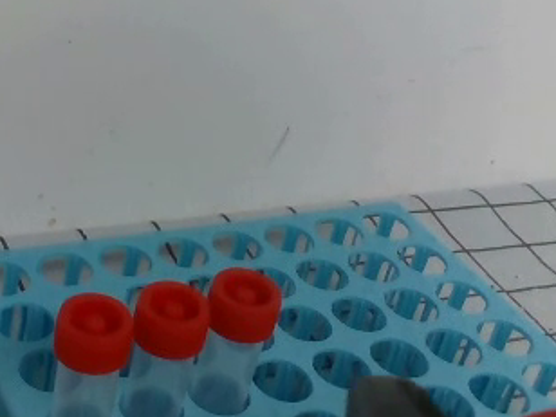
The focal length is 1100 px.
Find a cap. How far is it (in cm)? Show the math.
Pixel: (96, 325)
Edges: (93, 293), (93, 374)
Size in pixels = 374 - 293 = 81 px
Physical size ≈ 3.3 cm
Distance = focal length * physical size / size in pixels = 1100 * 3.3 / 81 = 44.8 cm
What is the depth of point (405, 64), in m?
0.685
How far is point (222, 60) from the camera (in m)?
0.635
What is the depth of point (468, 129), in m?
0.742
